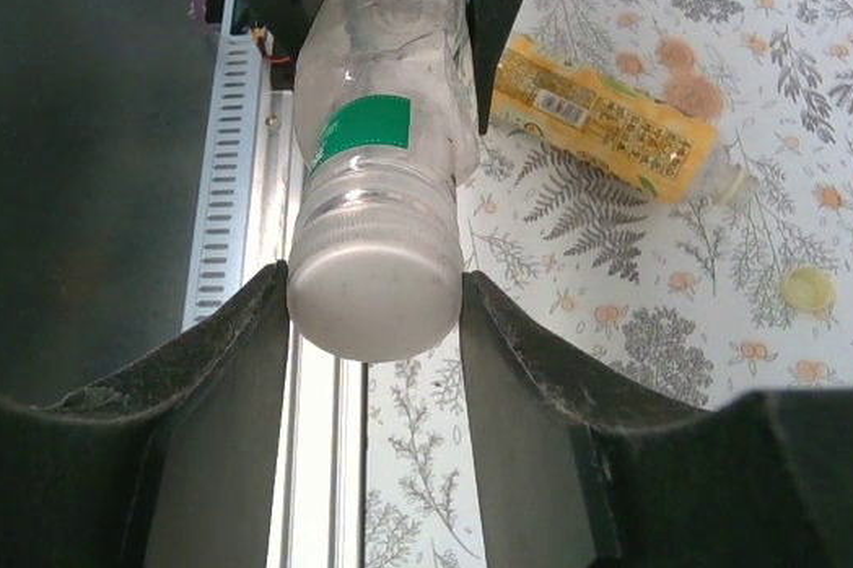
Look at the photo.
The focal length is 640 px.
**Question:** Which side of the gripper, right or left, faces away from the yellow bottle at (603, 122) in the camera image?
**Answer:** left

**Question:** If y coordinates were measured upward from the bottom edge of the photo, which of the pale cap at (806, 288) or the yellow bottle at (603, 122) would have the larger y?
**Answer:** the yellow bottle

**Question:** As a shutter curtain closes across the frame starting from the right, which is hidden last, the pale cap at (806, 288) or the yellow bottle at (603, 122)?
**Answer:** the yellow bottle

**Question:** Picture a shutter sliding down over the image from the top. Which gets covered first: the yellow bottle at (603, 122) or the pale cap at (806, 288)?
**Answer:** the yellow bottle

